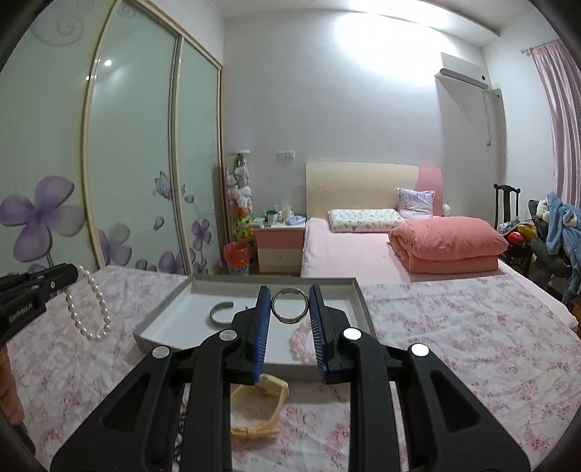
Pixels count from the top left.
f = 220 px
Query: How far away from the viewer does the floral cloth at (454, 345) sit?
Result: 0.7 ft
Query: Is the surface at (361, 297) further back in the scene than the surface at (216, 211)?
Result: Nope
Query: Find which of the surface at (327, 262) and the surface at (261, 269) lies farther from the camera.
Result: The surface at (261, 269)
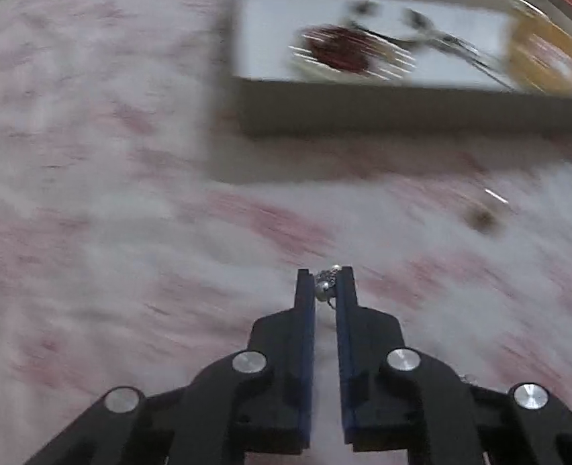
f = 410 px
Query: How far away from the viewer does the grey shallow box at (394, 109) sit?
Result: 0.6 ft
Query: Is the surface at (413, 275) further back in the scene than the surface at (27, 108)?
Result: Nope
Query: Find which of the surface at (41, 327) and the surface at (414, 121) lies farther from the camera.
Result: The surface at (414, 121)
